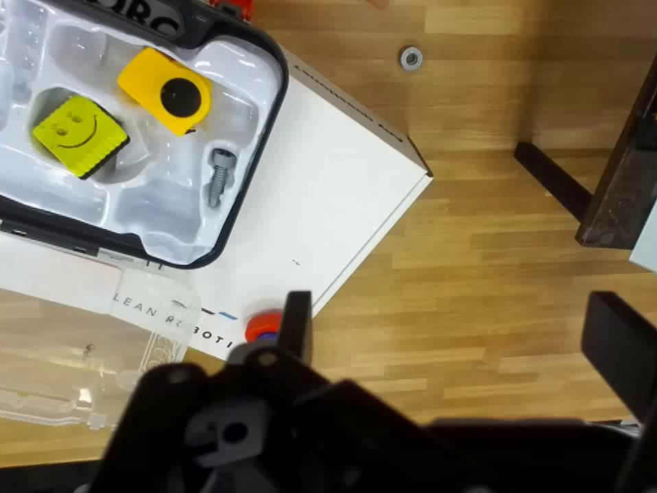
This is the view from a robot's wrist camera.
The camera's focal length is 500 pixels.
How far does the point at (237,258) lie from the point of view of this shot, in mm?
approx. 560 mm

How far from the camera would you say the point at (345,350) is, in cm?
approx. 80.6 cm

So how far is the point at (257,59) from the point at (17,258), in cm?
approx. 33.8 cm

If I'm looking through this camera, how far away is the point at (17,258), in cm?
approx. 53.7 cm

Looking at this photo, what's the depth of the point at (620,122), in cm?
approx. 62.1 cm

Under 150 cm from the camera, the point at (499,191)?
yes

